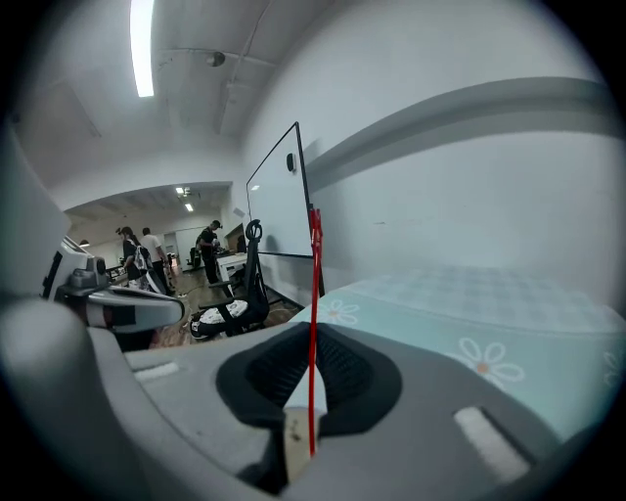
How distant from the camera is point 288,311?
6.141 feet

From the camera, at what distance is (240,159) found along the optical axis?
2.437 m

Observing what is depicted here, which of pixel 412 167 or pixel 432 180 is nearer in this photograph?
pixel 432 180

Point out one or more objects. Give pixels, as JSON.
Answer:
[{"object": "stick", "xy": [314, 294]}]

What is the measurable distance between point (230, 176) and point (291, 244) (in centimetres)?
229.0

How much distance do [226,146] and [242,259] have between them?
2.244 metres

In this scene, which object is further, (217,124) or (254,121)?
(217,124)

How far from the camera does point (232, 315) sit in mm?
984

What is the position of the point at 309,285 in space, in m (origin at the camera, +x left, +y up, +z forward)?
(0.052, -0.383, 1.560)

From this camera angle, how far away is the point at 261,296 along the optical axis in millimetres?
1212

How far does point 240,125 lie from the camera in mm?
2115

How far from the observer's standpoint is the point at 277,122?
125.9 centimetres

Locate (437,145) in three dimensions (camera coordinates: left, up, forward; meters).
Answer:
(-0.589, 0.499, 0.495)

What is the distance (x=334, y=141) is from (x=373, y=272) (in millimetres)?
876

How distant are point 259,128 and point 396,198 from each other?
2031 mm

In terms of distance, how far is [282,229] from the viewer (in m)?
1.176

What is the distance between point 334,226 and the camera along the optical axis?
1.144 m

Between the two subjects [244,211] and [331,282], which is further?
[244,211]
